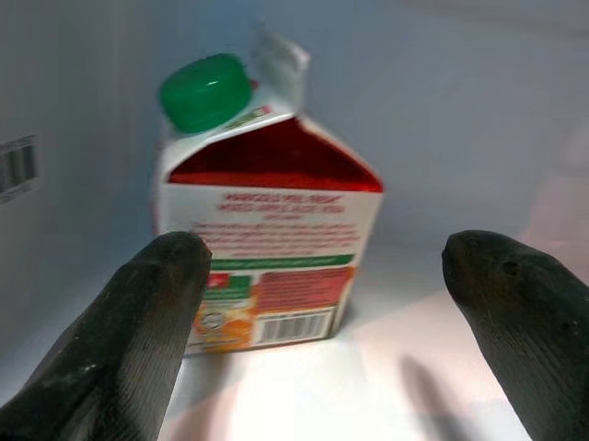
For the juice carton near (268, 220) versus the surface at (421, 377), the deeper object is the surface at (421, 377).
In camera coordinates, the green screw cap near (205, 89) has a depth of 10.5 centimeters.
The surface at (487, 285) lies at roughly 8.1 centimeters from the camera.
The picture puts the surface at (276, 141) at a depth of 10.2 centimeters.
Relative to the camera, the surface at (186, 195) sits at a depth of 9.9 centimeters.
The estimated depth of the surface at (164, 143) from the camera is 11.2 centimeters.
